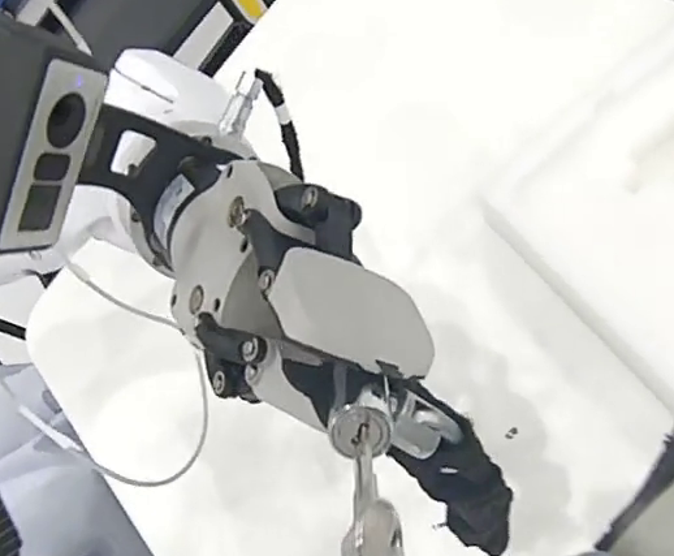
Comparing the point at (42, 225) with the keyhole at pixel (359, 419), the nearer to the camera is the keyhole at pixel (359, 419).
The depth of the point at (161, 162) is 287 millimeters.
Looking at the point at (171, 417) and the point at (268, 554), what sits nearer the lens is the point at (268, 554).
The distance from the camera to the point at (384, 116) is 568 millimeters.
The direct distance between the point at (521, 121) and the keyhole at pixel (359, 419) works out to 393 millimeters.
